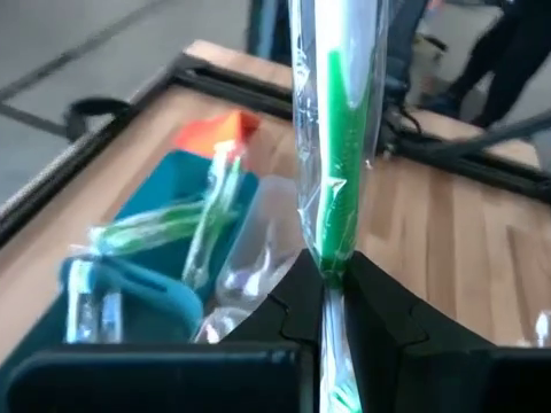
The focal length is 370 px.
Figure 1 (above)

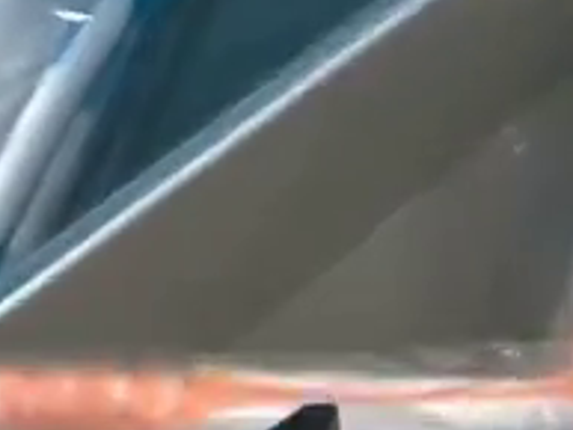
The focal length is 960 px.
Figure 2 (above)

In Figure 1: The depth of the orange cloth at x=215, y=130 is 55 cm.
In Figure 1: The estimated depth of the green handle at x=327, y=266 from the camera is 9 cm.
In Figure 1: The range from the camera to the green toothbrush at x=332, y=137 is 8 cm.
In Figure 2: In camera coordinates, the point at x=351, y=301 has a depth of 20 cm.
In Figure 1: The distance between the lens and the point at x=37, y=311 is 40 cm.
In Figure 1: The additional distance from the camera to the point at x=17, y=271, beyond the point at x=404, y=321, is 36 cm.
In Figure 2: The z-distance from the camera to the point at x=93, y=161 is 19 cm.
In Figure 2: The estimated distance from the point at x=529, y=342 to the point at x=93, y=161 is 10 cm.
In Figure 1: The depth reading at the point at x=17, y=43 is 231 cm.
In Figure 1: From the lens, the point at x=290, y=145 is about 64 cm away.
